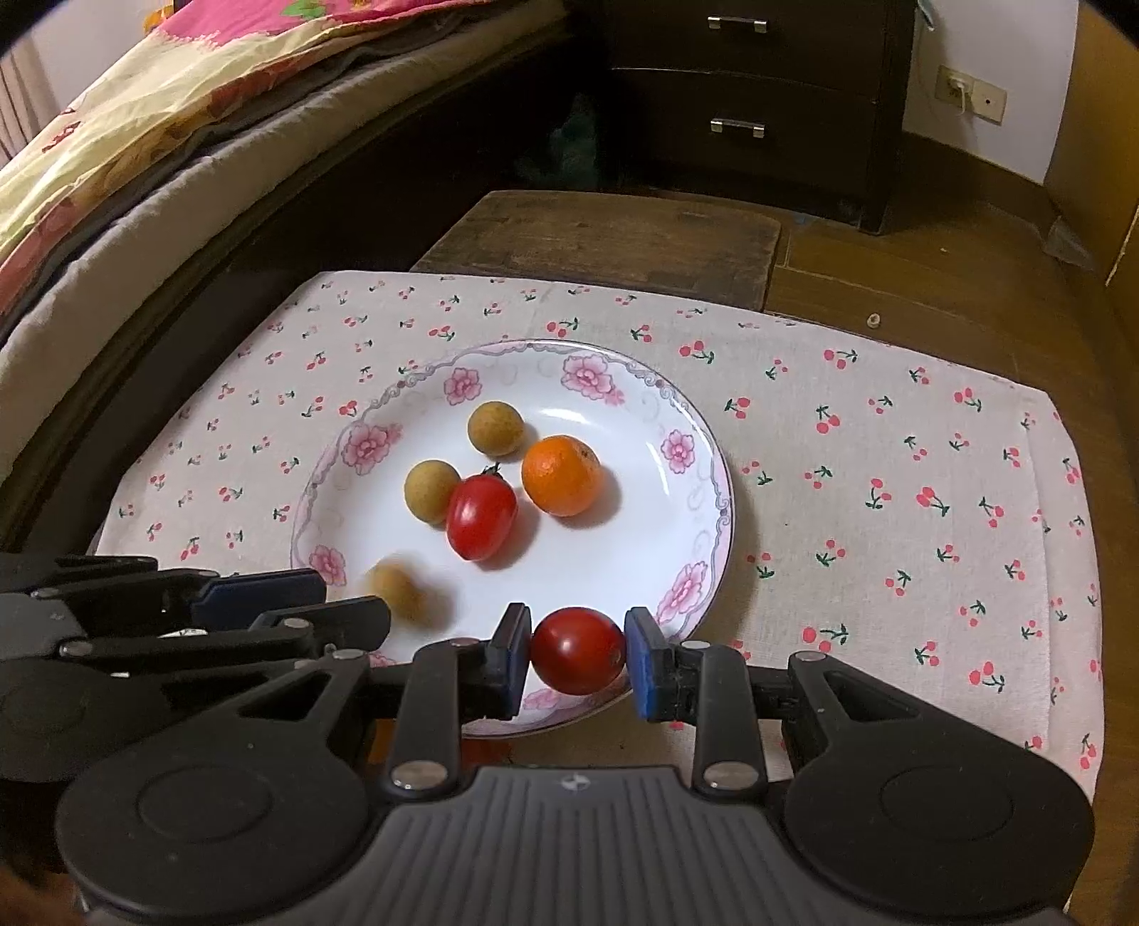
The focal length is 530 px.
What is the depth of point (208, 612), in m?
0.142
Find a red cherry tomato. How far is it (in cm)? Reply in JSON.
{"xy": [575, 647], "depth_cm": 13.2}
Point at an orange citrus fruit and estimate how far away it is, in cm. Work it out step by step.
Location: (563, 477)
Endpoints: (538, 440), (584, 509)
Apparent size = √((584 − 538)² + (509 − 440)²) = 83 px
Real size ≈ 3.5 cm
Distance = focal length × real size / apparent size = 530 × 3.5 / 83 = 22.3 cm
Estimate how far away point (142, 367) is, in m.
0.290
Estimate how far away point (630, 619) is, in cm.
13.2
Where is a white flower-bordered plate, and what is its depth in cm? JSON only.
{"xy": [654, 541], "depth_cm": 22.1}
